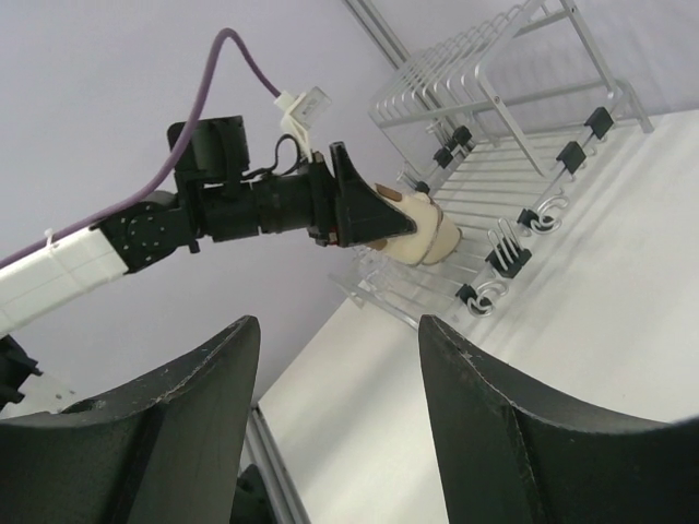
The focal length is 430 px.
depth from camera for the surface at x=204, y=215
(Unit: millimeters) Reply in plain English. It's roughly 410 mm from the lens.
The rack at x=513, y=98 — depth in millimeters? Reply in plain English. Roughly 721 mm from the viewpoint.
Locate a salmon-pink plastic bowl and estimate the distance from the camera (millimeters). I'd need a view that shows the salmon-pink plastic bowl, and this one doesn't.
